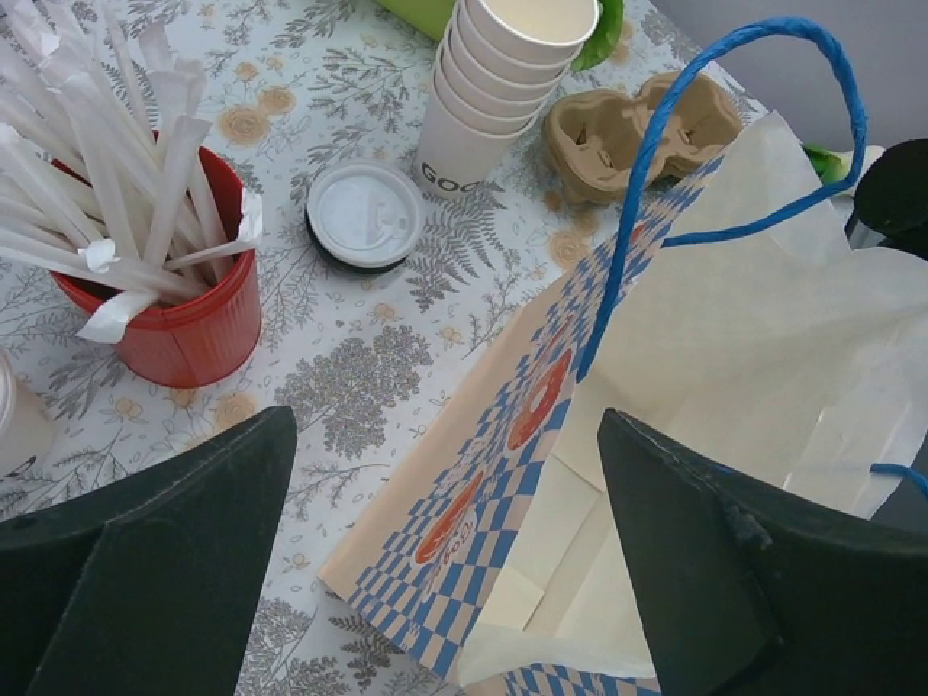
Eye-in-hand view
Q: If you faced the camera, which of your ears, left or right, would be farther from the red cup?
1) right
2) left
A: 2)
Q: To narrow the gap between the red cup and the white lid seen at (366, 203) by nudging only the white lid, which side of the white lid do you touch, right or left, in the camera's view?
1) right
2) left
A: 1)
